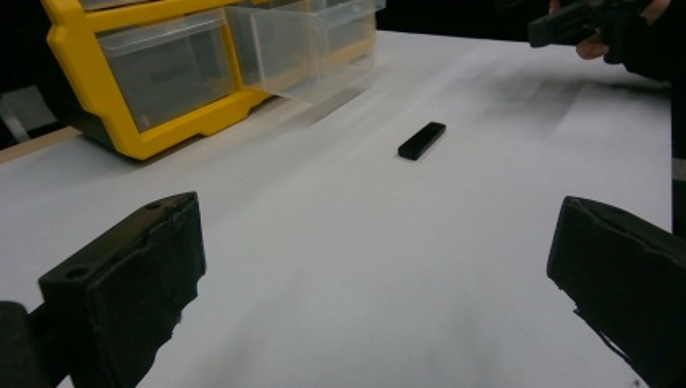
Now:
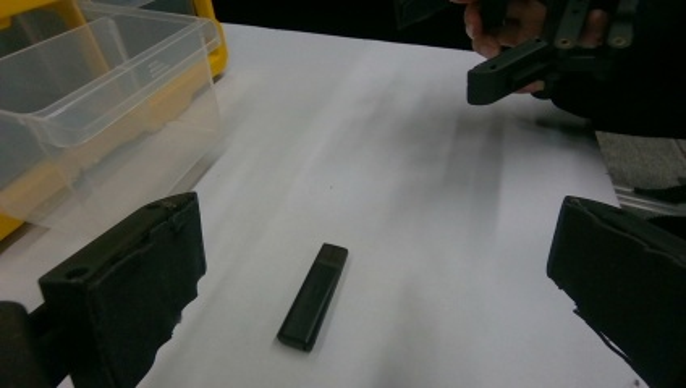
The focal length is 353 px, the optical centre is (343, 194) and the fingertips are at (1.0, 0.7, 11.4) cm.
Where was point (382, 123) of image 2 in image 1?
[482, 82]
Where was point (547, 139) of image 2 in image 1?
[616, 94]
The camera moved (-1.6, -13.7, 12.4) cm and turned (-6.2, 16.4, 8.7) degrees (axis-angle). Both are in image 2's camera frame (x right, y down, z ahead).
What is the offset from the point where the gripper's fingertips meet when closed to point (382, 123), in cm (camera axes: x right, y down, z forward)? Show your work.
In image 1: (482, 82)
Lens distortion: small
Without the rotation = (482, 82) rotated by (6.2, -16.4, -8.7) degrees = (358, 34)
Disparity in y = 34 - 123 = -89 px
Pixels from centre = 34 - 194 = -160 px
Depth = (focal length * move down - pixels from centre * move ahead) / disparity = (353 * (-13.7) - (-160) * 12.4) / (-89) = (-4836.1 - (-1984)) / (-89) = -2852.1 / (-89) = 32.0 cm
Right of the camera = (x - centre x) * depth / focal length = (382 - 343) * 32.0 / 353 = 3.5 cm
Down from the camera = (y - centre y) * depth / focal length = (123 - 194) * 32.0 / 353 = -6.4 cm
Offset = (right, down, depth) - fingertips = (3.5, -6.4, 32.0) - (1.0, 0.7, 11.4) = (2.5, -7.1, 20.6) cm
Between the fingers? no
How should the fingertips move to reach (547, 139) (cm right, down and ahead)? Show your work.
In image 1: (616, 94)
Lens distortion: small
Without the rotation = (616, 94) rotated by (6.2, -16.4, -8.7) degrees = (470, 41)
Disparity in y = 41 - 139 = -98 px
Pixels from centre = 41 - 194 = -153 px
Depth = (focal length * move down - pixels from centre * move ahead) / disparity = (353 * (-13.7) - (-153) * 12.4) / (-98) = (-4836.1 - (-1897.2)) / (-98) = -2938.9 / (-98) = 30.0 cm
Right of the camera ~ 17.6 cm
Down from the camera ~ -4.7 cm
Offset = (right, down, depth) - fingertips = (17.6, -4.7, 30.0) - (1.0, 0.7, 11.4) = (16.6, -5.4, 18.6) cm
Between the fingers? no
